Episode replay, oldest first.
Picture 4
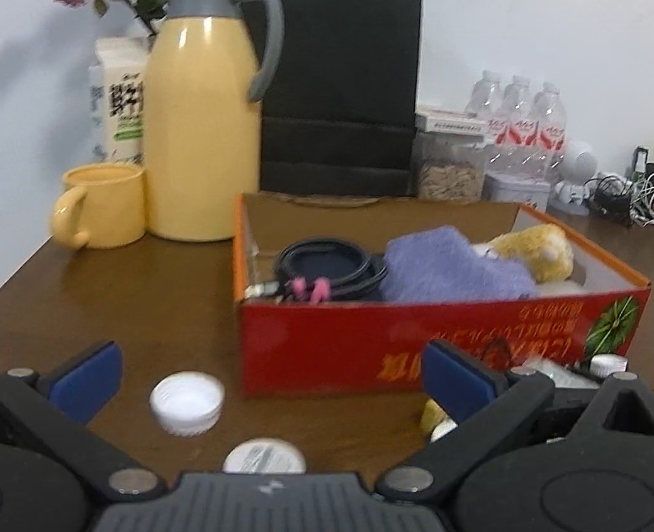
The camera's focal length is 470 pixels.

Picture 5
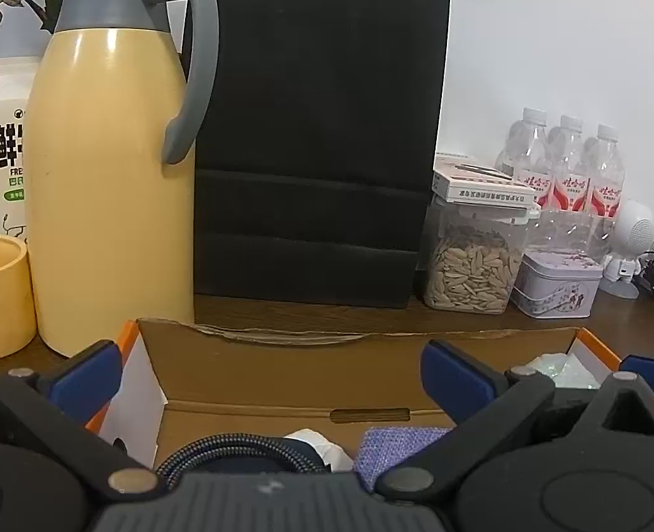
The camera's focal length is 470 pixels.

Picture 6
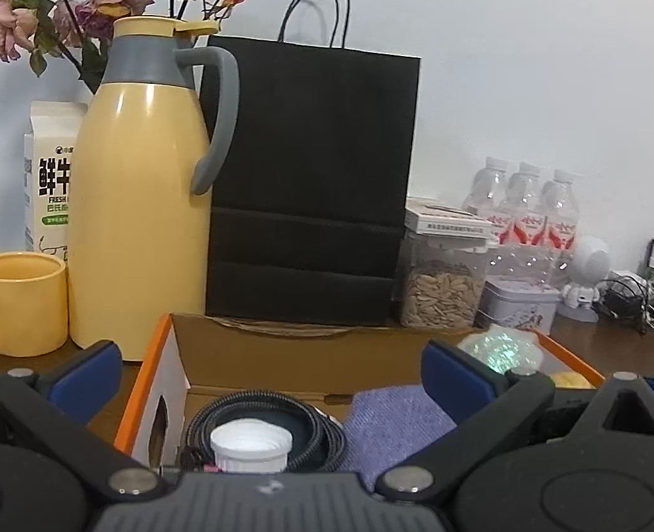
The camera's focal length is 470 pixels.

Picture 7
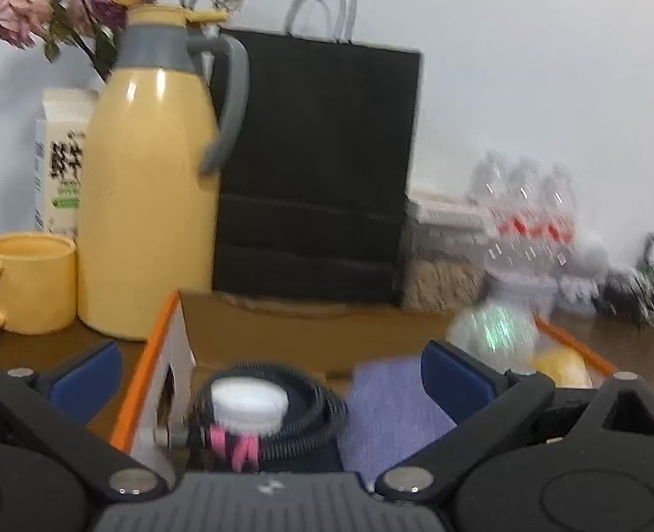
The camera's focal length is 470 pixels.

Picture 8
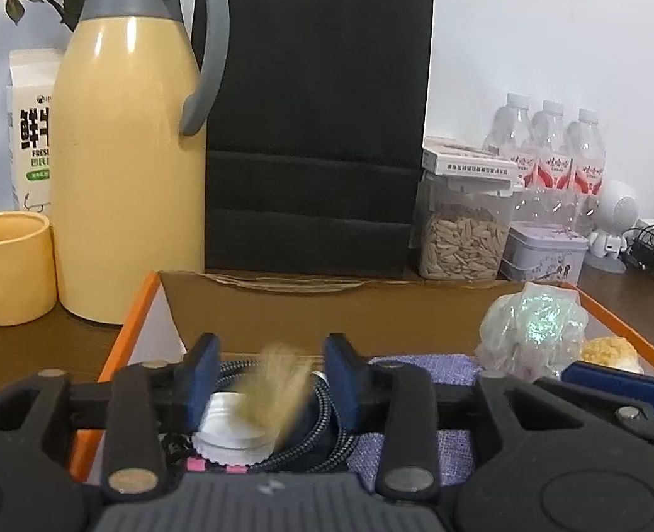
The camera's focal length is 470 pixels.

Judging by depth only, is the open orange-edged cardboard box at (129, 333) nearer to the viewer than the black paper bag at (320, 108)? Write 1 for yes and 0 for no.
1

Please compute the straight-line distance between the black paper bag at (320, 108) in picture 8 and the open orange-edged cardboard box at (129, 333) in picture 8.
32.7 cm.

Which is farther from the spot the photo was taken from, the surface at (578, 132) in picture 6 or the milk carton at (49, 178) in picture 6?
The surface at (578, 132) in picture 6.

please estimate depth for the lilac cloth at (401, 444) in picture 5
22.7 cm.

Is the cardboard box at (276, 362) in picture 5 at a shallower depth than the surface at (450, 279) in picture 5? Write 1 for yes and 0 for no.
1

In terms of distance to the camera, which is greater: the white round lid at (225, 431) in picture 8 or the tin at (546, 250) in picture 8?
The tin.

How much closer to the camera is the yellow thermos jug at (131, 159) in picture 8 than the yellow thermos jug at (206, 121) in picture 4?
14.4 cm.

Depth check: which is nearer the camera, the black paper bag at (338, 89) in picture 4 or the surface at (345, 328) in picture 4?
The surface at (345, 328) in picture 4.

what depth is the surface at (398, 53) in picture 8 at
44.9 cm.

